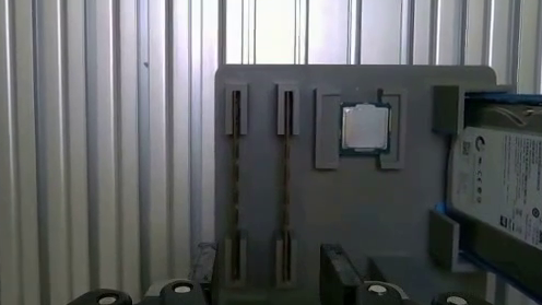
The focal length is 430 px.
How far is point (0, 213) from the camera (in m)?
0.33
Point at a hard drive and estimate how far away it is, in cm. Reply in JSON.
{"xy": [517, 196], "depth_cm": 23.8}
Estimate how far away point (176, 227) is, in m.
0.33
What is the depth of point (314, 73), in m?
0.31
